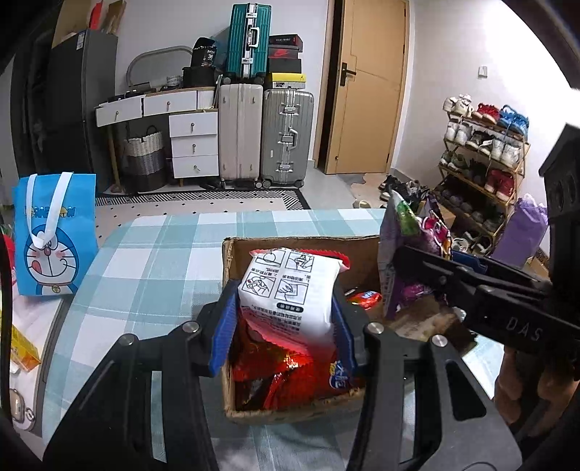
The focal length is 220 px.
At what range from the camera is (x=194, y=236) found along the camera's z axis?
0.393m

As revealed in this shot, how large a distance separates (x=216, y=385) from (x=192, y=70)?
66.24 inches

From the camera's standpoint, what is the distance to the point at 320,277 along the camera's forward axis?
0.371ft

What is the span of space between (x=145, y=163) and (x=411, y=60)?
2934mm

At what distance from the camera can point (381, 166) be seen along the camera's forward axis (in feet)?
7.997

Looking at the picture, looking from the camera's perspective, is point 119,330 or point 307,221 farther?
point 307,221

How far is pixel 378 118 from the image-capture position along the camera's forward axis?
6.725 feet

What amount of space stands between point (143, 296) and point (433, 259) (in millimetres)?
337

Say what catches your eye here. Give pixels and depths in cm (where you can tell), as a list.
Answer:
- wooden door [366, 87]: 178.4 cm
- white snack packet [290, 290]: 10.7 cm
- candy bag [427, 240]: 11.4 cm
- shoe rack [482, 152]
- blue-and-white checked tablecloth [156, 261]: 32.8 cm
- cardboard box [232, 261]

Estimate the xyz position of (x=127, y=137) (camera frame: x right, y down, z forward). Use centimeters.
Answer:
(-138.0, -80.5, 150.0)

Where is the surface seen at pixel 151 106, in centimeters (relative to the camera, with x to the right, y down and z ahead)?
(-91.1, -83.9, 117.9)

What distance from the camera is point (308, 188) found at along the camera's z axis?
1.806m

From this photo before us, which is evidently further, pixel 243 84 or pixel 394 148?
pixel 394 148

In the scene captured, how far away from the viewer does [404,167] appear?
2.351m

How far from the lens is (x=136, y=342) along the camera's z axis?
6.5cm

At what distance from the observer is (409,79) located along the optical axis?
1.866 meters

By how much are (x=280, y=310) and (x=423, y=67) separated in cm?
281.8

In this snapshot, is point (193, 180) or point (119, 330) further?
point (193, 180)
